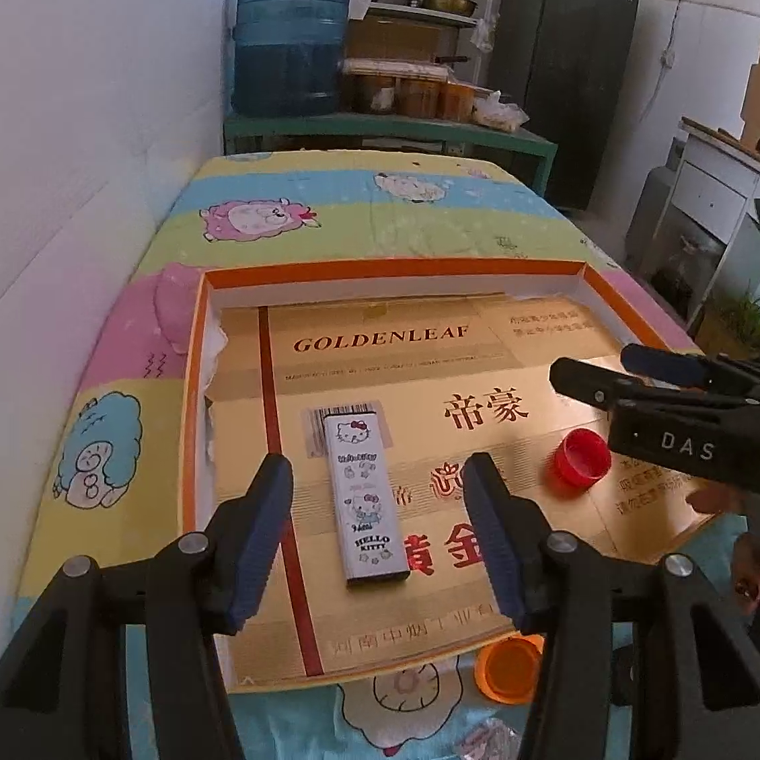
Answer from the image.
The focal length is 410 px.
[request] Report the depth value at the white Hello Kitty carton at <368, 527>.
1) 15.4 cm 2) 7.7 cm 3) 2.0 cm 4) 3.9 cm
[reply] 1) 15.4 cm
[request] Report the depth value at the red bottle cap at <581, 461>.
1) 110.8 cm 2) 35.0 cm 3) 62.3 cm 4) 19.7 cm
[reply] 4) 19.7 cm
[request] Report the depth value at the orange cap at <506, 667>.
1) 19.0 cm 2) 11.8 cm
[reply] 2) 11.8 cm
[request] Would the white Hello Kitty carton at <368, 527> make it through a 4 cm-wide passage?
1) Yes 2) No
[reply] 1) Yes
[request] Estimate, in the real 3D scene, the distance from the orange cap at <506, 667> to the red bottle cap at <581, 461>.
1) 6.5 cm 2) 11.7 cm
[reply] 2) 11.7 cm
